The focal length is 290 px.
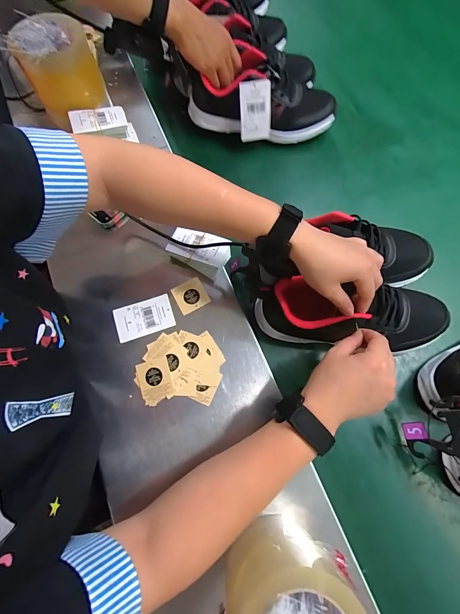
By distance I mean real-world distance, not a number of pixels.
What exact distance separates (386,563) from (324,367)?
255 mm

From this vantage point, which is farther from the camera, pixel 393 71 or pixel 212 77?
pixel 393 71

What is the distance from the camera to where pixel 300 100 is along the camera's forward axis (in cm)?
48.3

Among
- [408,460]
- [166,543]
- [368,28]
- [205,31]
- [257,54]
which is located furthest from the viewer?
[368,28]

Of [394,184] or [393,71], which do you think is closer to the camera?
[394,184]

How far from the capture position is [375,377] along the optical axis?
272 millimetres

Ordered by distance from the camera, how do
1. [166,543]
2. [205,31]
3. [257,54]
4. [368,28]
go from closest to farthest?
[166,543] → [205,31] → [257,54] → [368,28]

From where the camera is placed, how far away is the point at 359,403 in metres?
0.28

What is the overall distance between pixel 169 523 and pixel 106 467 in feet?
0.43

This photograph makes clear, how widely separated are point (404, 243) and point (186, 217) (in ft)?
1.08

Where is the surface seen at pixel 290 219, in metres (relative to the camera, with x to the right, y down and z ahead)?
(0.060, -0.087, 0.284)

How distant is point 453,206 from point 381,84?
0.30 metres

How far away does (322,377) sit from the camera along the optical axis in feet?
0.93

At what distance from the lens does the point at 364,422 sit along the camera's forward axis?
38.2 centimetres

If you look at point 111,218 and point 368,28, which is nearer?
point 111,218

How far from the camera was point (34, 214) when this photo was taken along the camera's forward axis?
0.808 feet

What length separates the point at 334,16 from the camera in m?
0.63

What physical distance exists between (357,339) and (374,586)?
0.27m

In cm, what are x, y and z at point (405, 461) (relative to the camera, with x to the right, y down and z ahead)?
(22.9, 20.2, 37.4)

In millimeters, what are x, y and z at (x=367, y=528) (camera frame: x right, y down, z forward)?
(165, 264, 342)

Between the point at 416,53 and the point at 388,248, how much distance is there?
1.743ft

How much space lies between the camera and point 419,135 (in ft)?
1.74

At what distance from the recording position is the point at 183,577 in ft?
0.77
